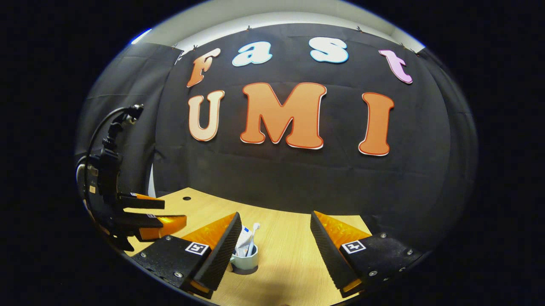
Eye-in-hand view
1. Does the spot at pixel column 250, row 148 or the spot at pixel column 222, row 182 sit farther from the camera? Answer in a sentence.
The more distant is the spot at pixel column 222, row 182.
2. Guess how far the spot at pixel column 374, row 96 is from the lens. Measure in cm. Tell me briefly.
37.7 centimeters from the camera.
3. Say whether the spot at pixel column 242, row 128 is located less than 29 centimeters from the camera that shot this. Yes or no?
No
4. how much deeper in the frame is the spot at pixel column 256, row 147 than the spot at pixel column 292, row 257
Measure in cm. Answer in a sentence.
It's 25.7 centimeters farther away.
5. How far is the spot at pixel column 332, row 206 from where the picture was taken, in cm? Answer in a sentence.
It's about 60.9 centimeters away.
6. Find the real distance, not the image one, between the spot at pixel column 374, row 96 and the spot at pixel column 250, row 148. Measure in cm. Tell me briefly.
About 61.2 centimeters apart.
